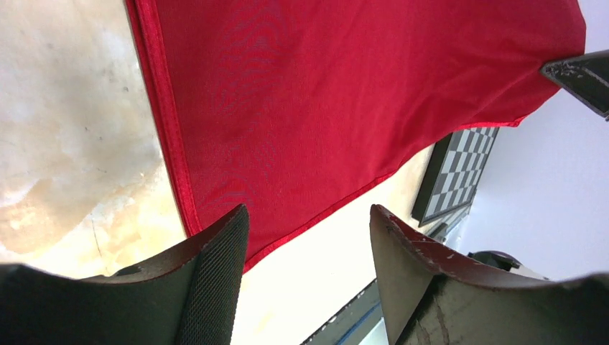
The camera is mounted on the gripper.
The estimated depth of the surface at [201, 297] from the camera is 0.09 m.
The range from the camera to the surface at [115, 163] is 0.14 m.
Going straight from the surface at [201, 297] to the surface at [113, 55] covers 0.11 m.
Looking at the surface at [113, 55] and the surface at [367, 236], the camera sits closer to the surface at [113, 55].
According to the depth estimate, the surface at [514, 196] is 0.76 m from the camera.
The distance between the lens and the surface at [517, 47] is 0.33 m.
